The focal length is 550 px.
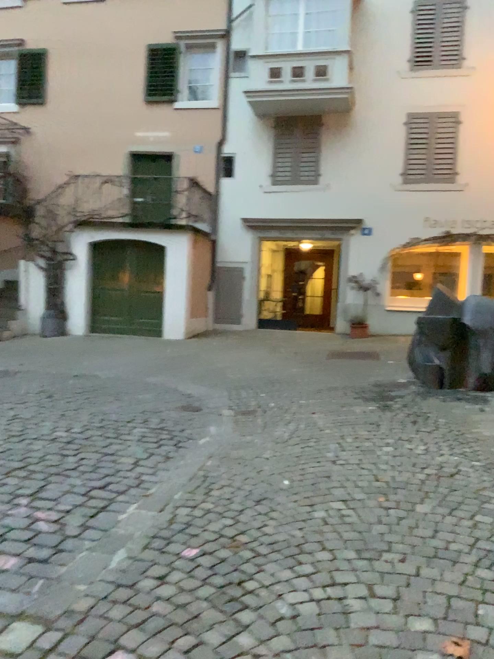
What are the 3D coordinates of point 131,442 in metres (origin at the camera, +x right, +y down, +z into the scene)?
(-0.92, 0.96, 4.40)

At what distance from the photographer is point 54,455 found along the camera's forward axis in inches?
157

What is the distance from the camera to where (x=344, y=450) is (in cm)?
428

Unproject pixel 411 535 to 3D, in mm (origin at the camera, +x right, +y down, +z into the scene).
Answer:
(856, 1101, 2842)

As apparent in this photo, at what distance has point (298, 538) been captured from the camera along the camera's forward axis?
2.81 m

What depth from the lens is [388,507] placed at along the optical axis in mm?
3201

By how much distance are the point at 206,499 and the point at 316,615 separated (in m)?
1.28

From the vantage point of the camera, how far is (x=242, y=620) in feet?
6.90

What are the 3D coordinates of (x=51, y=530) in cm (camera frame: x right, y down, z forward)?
(-101, 108, 285)

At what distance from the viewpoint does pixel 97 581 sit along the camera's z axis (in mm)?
2379

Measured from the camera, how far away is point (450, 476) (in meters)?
3.72

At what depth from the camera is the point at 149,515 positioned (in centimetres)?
307

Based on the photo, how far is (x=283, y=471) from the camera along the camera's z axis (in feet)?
12.6

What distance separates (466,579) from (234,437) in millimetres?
2477

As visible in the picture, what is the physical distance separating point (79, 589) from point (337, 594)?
1.08m
